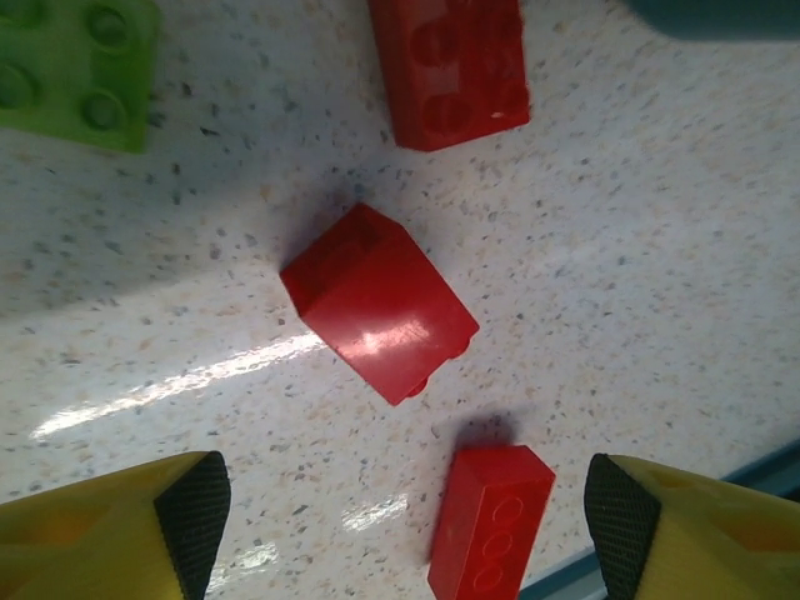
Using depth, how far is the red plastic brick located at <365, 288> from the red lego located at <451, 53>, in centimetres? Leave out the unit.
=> 5.9
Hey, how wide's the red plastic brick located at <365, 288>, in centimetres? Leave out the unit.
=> 3.1
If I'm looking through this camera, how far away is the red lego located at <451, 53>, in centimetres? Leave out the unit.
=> 11.3
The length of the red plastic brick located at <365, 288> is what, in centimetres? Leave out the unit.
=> 4.7
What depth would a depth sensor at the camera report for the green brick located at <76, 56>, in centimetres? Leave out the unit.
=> 9.6
